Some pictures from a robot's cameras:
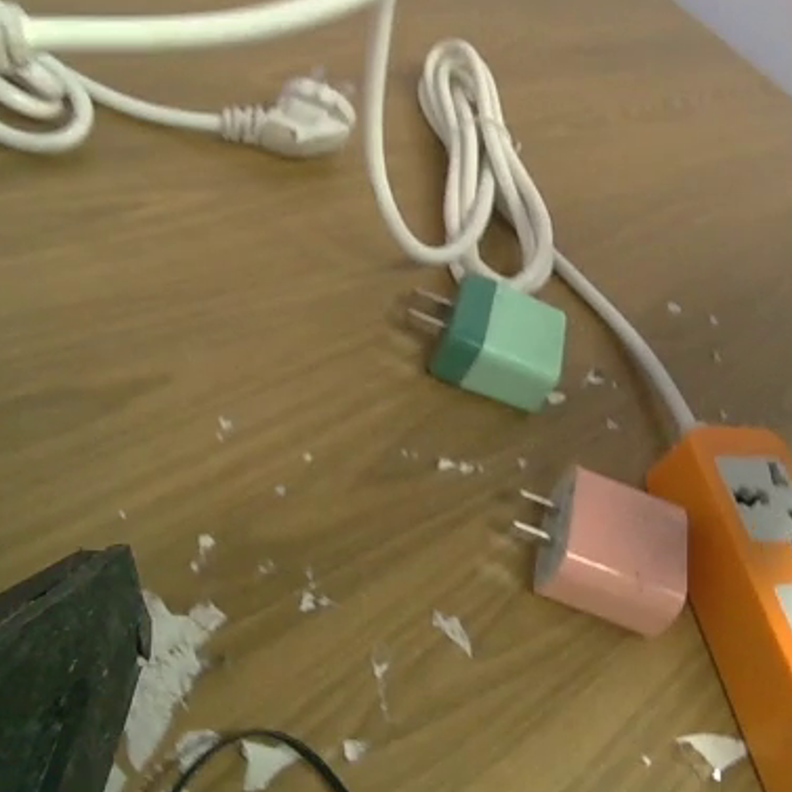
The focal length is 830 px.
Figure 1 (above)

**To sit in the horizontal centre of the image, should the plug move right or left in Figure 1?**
Left

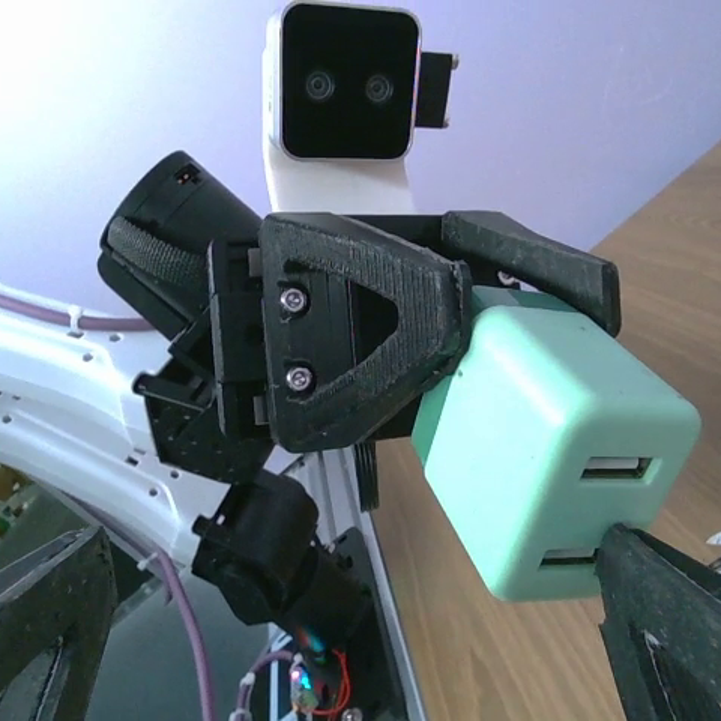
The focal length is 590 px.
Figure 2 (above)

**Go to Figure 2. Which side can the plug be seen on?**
Right

